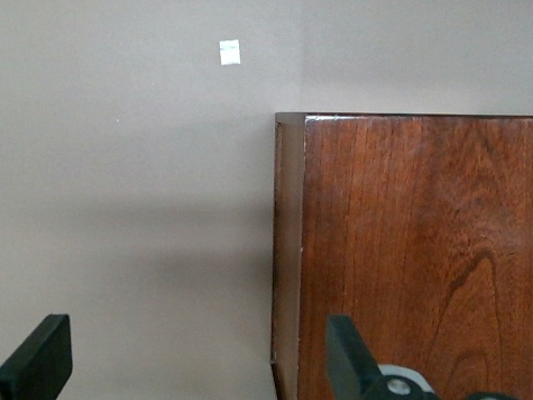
how much left or right till im lined up with the small white tag -> Right: 1.3 cm
Is the small white tag higher or lower than the gripper's aim point in the wrist camera, and by what distance? -> Up: 17.1 cm
Would the hand remain short of the small white tag following a 90 cm forward move along its axis? Return a boolean. -> False
